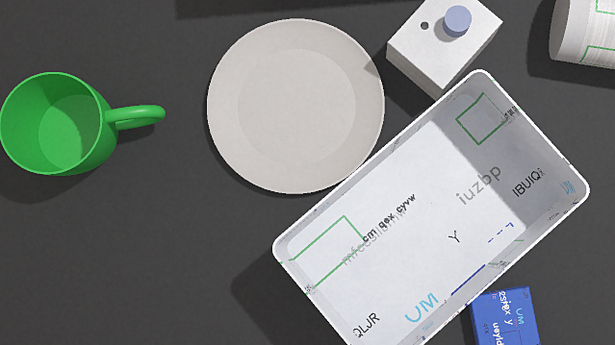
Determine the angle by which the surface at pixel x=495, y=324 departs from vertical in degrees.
90
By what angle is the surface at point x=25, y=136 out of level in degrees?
82
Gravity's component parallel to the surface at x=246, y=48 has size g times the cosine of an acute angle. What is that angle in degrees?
68
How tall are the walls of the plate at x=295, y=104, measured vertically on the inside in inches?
0.3
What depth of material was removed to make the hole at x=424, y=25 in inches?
0.5
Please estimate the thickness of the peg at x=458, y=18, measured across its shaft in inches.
0.8
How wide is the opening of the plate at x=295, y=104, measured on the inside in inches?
5.4
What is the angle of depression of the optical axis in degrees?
84
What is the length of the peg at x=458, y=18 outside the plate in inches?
0.7
